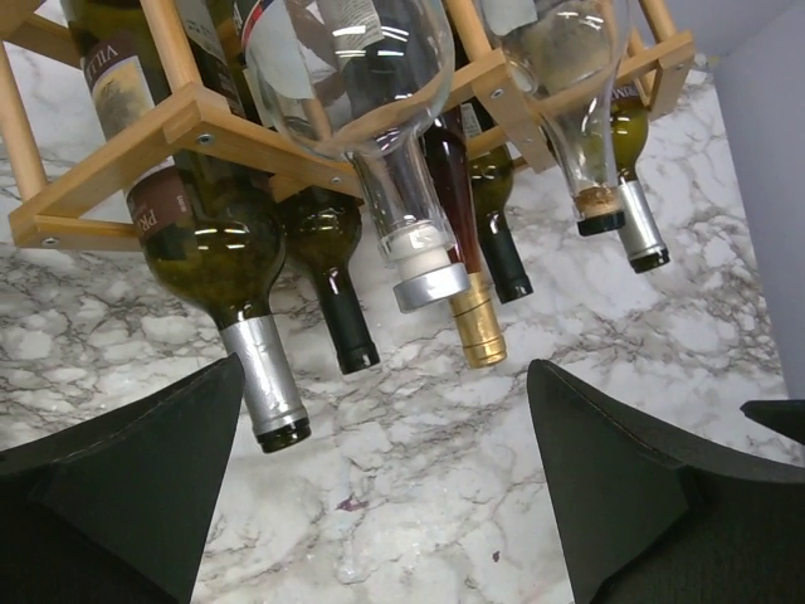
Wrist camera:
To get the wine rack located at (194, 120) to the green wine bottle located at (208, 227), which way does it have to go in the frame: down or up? Down.
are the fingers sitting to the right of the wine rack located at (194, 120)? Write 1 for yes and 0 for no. 1
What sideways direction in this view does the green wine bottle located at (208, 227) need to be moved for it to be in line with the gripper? Right.
